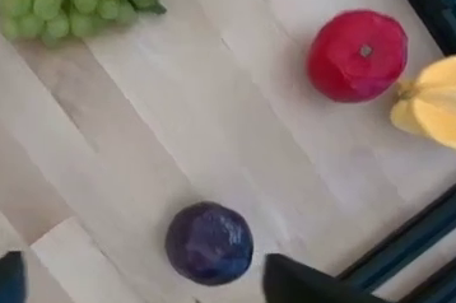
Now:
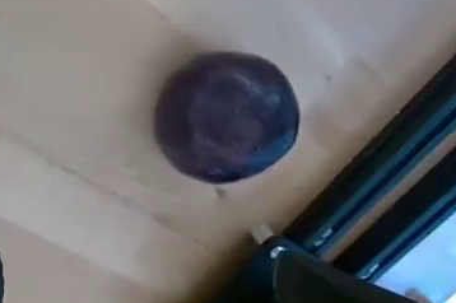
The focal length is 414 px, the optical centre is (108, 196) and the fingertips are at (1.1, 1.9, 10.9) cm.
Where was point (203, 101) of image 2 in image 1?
[198, 223]
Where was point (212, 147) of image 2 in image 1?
[198, 250]
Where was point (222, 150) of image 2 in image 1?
[204, 253]
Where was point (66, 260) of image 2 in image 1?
out of view
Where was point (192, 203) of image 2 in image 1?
out of view
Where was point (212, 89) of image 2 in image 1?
[205, 218]
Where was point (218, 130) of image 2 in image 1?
[204, 242]
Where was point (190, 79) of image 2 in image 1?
[194, 211]
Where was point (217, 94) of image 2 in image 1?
[207, 222]
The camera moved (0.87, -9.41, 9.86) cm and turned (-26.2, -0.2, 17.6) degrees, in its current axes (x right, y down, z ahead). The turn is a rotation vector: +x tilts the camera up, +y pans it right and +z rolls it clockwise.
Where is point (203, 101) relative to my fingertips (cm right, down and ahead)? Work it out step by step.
Same point in image 1: (198, 223)
Lens distortion: small
Without the rotation = (198, 223) rotated by (26.2, 0.2, -17.6) degrees = (181, -5)
Shift in y = -5 - 101 = -106 px
Pixels from centre = -5 - 196 = -201 px
Depth = (focal length * move down - pixels from centre * move ahead) / shift = (414 * (-9.41) - (-201) * 9.86) / (-106) = (-3895.74 - (-1981.86)) / (-106) = -1913.88 / (-106) = 18.1 cm
Right of the camera = (x - centre x) * depth / focal length = (203 - 108) * 18.1 / 414 = 4.2 cm
Down from the camera = (y - centre y) * depth / focal length = (101 - 196) * 18.1 / 414 = -4.2 cm
Offset = (right, down, depth) - fingertips = (4.2, -4.2, 18.1) - (1.1, 1.9, 10.9) = (3.1, -6.1, 7.2) cm
Between the fingers? no
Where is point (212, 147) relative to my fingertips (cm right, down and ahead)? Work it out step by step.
Same point in image 1: (198, 250)
Lens distortion: small
Without the rotation = (198, 250) rotated by (26.2, 0.2, -17.6) degrees = (188, 25)
Shift in y = 25 - 147 = -122 px
Pixels from centre = 25 - 196 = -171 px
Depth = (focal length * move down - pixels from centre * move ahead) / shift = (414 * (-9.41) - (-171) * 9.86) / (-122) = (-3895.74 - (-1686.06)) / (-122) = -2209.68 / (-122) = 18.1 cm
Right of the camera = (x - centre x) * depth / focal length = (212 - 108) * 18.1 / 414 = 4.5 cm
Down from the camera = (y - centre y) * depth / focal length = (147 - 196) * 18.1 / 414 = -2.1 cm
Offset = (right, down, depth) - fingertips = (4.5, -2.1, 18.1) - (1.1, 1.9, 10.9) = (3.4, -4.0, 7.2) cm
Between the fingers? no
